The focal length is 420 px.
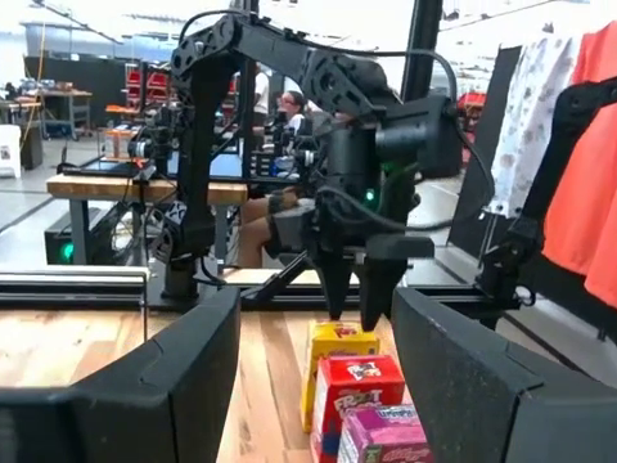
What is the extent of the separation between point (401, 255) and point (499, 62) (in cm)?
412.8

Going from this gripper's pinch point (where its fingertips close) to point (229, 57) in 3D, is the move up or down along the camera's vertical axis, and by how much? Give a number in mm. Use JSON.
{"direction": "up", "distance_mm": 262}

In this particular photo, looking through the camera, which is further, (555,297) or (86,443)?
(555,297)

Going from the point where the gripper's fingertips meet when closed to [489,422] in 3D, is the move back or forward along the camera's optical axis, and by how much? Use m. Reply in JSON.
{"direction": "back", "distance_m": 0.043}

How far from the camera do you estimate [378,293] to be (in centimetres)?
41.5

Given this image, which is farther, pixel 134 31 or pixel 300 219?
pixel 134 31

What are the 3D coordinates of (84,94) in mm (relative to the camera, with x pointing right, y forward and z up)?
(-2550, 4570, 1555)

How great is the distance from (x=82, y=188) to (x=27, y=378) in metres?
1.282

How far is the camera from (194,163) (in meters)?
0.623

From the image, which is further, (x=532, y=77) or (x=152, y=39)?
(x=152, y=39)

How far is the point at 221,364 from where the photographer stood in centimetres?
8.2

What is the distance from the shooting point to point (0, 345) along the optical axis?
0.555m

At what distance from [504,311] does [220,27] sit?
72.5 cm

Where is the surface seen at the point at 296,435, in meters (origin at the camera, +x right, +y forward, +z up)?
(-0.014, 0.464, -0.229)

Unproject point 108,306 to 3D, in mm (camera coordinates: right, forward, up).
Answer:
(-338, 680, -127)

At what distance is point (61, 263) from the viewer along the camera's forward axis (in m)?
2.000

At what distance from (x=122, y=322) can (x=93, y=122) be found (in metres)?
4.838

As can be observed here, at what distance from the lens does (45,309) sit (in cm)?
66.0

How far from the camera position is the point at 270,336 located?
65.9cm

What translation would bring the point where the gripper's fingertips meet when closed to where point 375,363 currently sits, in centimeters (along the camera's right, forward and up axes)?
(6.0, 28.7, -10.5)

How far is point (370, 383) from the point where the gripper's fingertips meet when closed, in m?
0.294

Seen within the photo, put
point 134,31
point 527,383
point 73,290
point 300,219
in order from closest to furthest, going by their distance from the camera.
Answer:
point 527,383, point 300,219, point 73,290, point 134,31

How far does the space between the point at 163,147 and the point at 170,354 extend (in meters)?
1.892

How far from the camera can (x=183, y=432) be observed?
0.061 metres

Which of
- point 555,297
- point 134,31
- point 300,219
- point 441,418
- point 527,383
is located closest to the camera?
point 527,383

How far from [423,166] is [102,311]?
1.863ft

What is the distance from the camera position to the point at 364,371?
38.6 centimetres
